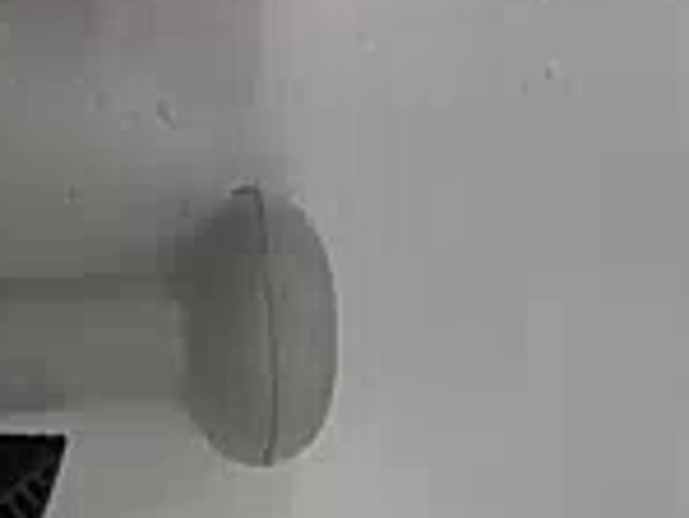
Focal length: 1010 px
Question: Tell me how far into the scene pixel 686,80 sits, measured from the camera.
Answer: Somewhere near 45.9 cm.

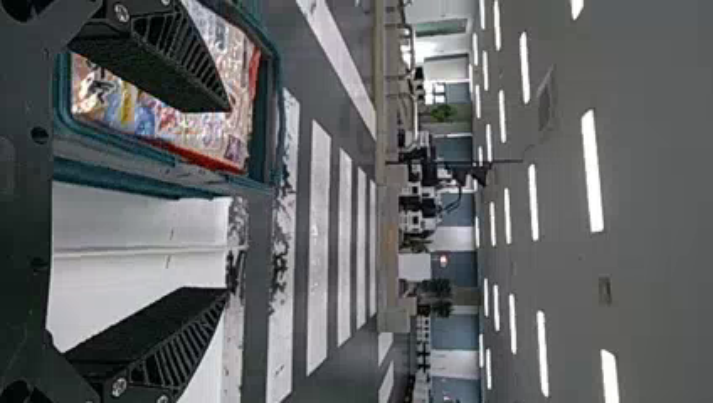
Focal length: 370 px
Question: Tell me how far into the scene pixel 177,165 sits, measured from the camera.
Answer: Somewhere near 31.0 cm.

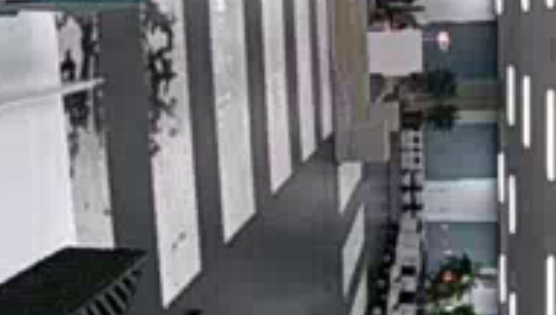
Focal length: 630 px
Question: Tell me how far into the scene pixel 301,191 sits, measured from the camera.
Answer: Somewhere near 511.6 cm.

